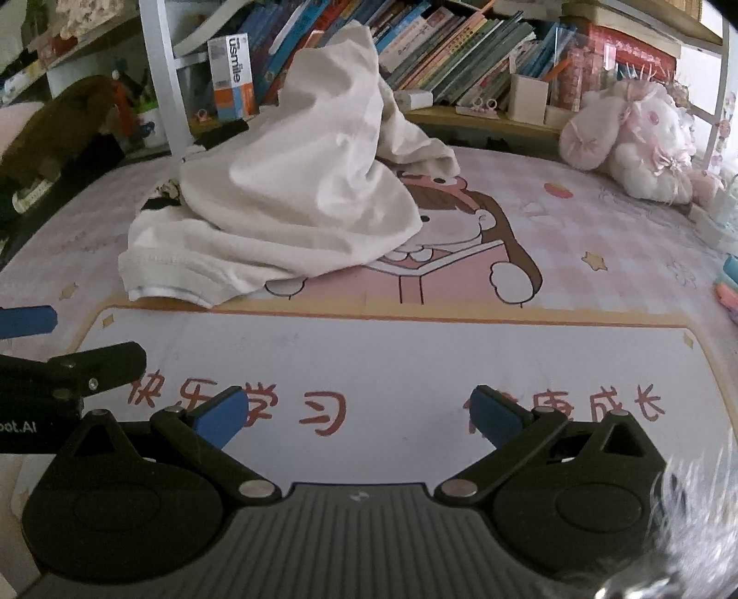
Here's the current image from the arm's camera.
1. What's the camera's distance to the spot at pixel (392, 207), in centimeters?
28.1cm
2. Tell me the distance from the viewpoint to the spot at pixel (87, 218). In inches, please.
14.6in
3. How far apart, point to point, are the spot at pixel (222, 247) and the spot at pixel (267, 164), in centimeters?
7.9cm
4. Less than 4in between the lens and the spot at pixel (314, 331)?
no
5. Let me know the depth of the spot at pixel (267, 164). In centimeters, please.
24.7cm
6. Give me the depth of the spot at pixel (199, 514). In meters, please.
0.046m
